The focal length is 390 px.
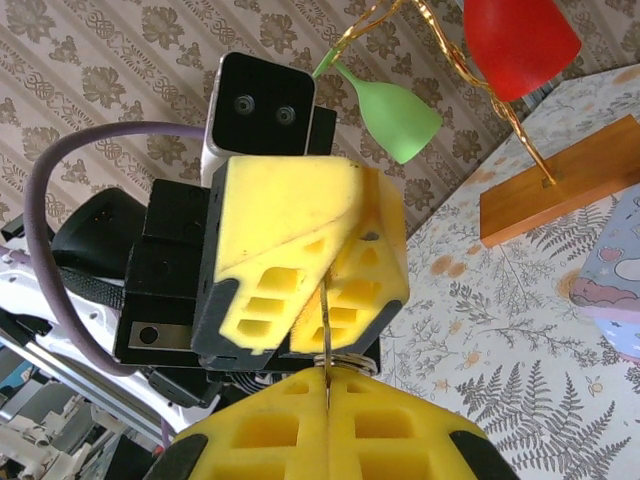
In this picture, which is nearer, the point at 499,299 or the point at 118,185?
the point at 499,299

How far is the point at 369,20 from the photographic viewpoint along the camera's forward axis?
2.367ft

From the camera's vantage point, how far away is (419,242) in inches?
27.39

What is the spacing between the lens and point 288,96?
0.559ft

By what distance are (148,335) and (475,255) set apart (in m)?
0.494

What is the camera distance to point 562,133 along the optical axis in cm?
60.9

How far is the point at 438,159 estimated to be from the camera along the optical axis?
2.638ft

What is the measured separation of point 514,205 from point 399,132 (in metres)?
0.189

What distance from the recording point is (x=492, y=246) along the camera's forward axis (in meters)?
0.534

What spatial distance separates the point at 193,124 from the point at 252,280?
683 mm

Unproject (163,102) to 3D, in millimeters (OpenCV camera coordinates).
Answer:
(-281, -242, 683)

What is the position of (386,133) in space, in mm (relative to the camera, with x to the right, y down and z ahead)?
(84, -141, 518)

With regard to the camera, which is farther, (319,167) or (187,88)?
(187,88)

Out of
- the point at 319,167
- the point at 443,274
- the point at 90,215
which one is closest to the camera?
the point at 319,167

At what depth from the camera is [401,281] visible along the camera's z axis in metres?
0.099

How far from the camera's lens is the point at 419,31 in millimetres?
746

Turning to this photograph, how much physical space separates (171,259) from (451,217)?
1.980 ft
